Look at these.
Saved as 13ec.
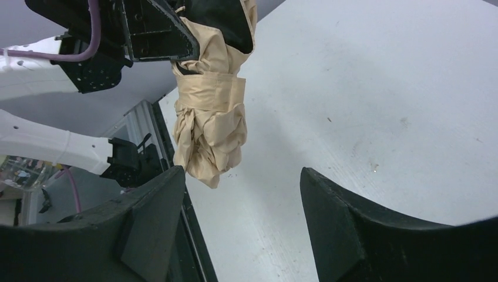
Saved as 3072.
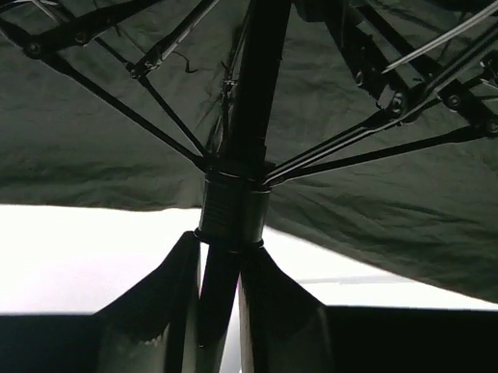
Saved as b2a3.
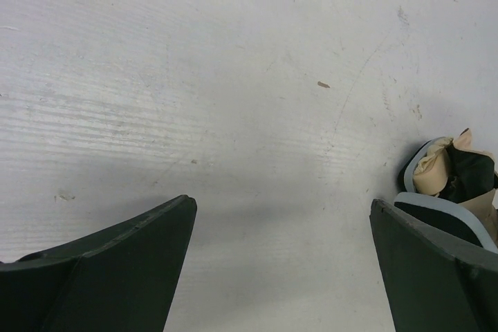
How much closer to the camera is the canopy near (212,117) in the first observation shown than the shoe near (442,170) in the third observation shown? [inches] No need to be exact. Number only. 2
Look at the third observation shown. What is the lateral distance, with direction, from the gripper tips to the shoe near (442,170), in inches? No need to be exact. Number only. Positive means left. -6
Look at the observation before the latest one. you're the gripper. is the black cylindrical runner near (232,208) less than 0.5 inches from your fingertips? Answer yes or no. No
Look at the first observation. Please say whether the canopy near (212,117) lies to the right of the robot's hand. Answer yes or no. No
